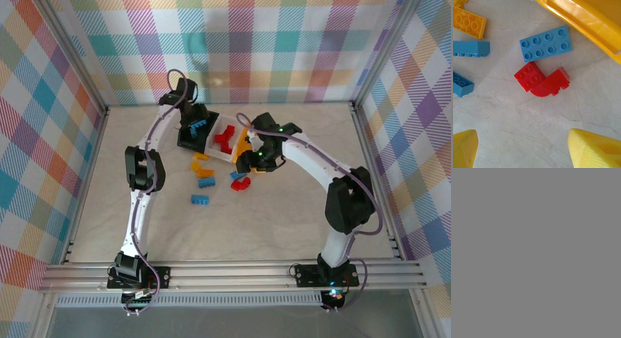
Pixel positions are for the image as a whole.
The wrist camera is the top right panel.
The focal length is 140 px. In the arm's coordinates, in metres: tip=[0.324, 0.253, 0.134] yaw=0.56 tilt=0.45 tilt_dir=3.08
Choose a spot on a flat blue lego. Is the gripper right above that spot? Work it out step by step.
Flat blue lego: at (546, 43)
Where the gripper would land: (547, 98)
Offset right in the image: about -0.006 m
Offset up in the image: about 0.070 m
Image right, in the arm's axes = (cos(yaw), sin(yaw)) = (cos(0.56), sin(0.56)) = (0.847, 0.531)
Image up, in the arm's axes = (-sin(yaw), cos(yaw)) = (-0.531, 0.847)
Move = offset right * image right + offset up * image up = -0.006 * (0.847, 0.531) + 0.070 * (-0.531, 0.847) = (-0.042, 0.056) m
Target = tip + move = (0.324, 0.253) + (-0.042, 0.056) = (0.282, 0.309) m
Length of the move = sqrt((-0.042)^2 + 0.056^2) = 0.070 m
Lined up (within 0.02 m)? 0.070 >= 0.02, so no
